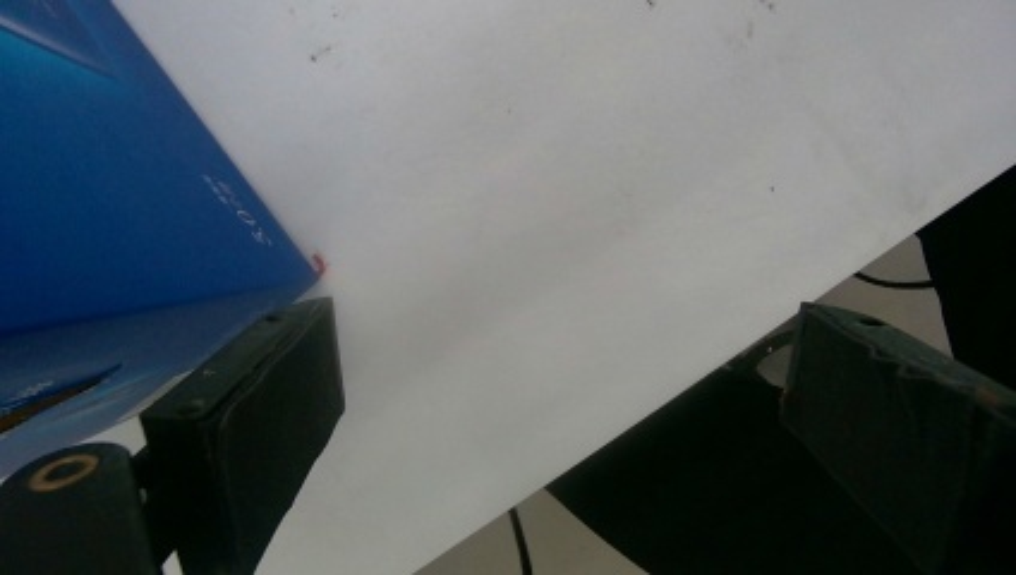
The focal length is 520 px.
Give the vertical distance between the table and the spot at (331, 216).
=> around 0.000 m
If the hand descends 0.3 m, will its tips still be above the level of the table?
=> no
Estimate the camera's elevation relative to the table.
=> around 0.238 m
